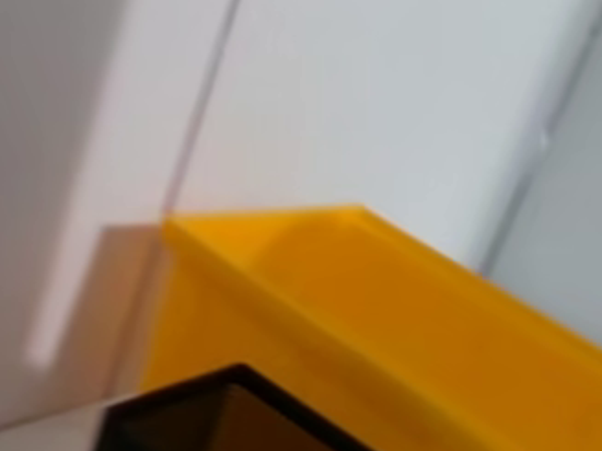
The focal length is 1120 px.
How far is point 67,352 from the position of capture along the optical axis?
50.8 cm

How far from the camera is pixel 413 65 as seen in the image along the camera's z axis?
24.97 inches

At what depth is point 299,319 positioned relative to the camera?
16.77 inches

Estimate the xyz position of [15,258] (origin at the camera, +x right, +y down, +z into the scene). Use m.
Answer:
(-0.115, 0.013, 0.454)

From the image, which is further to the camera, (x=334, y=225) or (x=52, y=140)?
(x=334, y=225)

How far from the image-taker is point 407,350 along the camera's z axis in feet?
1.789

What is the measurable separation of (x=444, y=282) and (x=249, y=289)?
0.130 meters

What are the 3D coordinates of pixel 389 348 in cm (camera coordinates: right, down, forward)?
(4.4, 6.1, 55.1)

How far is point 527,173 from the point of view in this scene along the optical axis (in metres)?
0.846

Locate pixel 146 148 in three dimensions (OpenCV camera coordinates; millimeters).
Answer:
(-67, -33, 486)

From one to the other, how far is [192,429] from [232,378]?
0.024m

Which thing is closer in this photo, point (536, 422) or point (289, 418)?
point (289, 418)

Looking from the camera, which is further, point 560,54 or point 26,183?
point 560,54

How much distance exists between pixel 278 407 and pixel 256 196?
202mm

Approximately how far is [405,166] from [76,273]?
0.868 feet

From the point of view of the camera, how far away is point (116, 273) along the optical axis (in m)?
0.510

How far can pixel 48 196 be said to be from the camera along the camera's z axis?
45.1cm

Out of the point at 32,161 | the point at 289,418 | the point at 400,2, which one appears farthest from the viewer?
the point at 400,2

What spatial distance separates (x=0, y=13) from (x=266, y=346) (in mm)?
159

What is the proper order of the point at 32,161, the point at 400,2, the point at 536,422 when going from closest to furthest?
the point at 32,161 < the point at 536,422 < the point at 400,2

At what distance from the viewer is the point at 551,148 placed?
2.744ft

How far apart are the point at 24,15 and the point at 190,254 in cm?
11.9

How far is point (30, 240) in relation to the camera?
456mm
